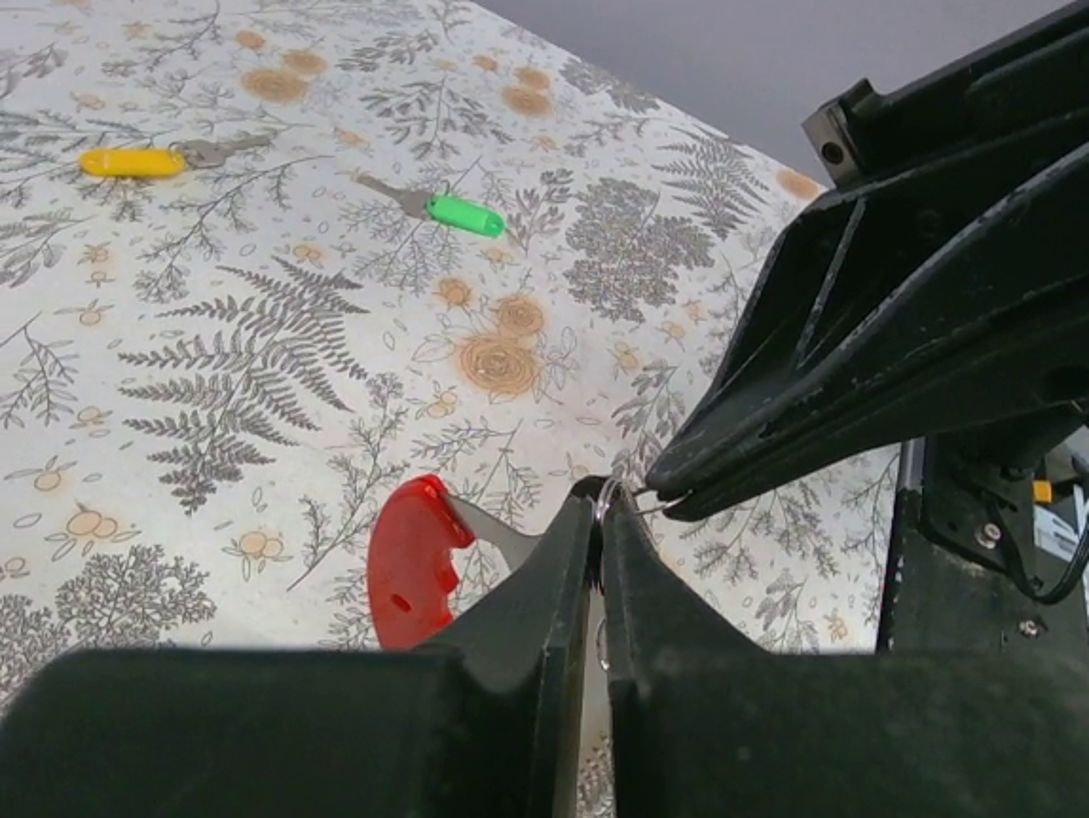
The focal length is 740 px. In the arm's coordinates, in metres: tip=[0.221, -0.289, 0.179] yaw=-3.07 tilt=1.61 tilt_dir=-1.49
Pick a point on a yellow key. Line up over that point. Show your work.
Yellow key: at (107, 164)
Where the gripper would land: (455, 765)
Offset right in the image ≈ -0.225 m
Offset up in the image ≈ 0.275 m
Image right, in the arm's axes = (cos(yaw), sin(yaw)) = (cos(-3.07), sin(-3.07)) = (-0.997, -0.072)
Image up, in the arm's axes = (-sin(yaw), cos(yaw)) = (0.072, -0.997)
Move = offset right × image right + offset up × image up = -0.225 × (-0.997, -0.072) + 0.275 × (0.072, -0.997) = (0.244, -0.258) m
Goal = tip + move = (0.221, -0.289) + (0.244, -0.258) = (0.465, -0.547) m
Distance to move = √(0.244² + (-0.258)²) = 0.355 m
Lined up before the move (within 0.02 m)? 0.355 ≥ 0.02, so no
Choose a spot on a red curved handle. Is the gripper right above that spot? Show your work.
Red curved handle: at (414, 536)
Where the gripper would land: (455, 765)
Offset right in the image ≈ -0.032 m
Offset up in the image ≈ 0.016 m
Image right, in the arm's axes = (cos(yaw), sin(yaw)) = (cos(-3.07), sin(-3.07)) = (-0.997, -0.072)
Image up, in the arm's axes = (-sin(yaw), cos(yaw)) = (0.072, -0.997)
Move = offset right × image right + offset up × image up = -0.032 × (-0.997, -0.072) + 0.016 × (0.072, -0.997) = (0.033, -0.014) m
Goal = tip + move = (0.221, -0.289) + (0.033, -0.014) = (0.254, -0.303) m
Distance to move = √(0.033² + (-0.014)²) = 0.036 m
Lined up (within 0.02 m)? 0.036 ≥ 0.02, so no
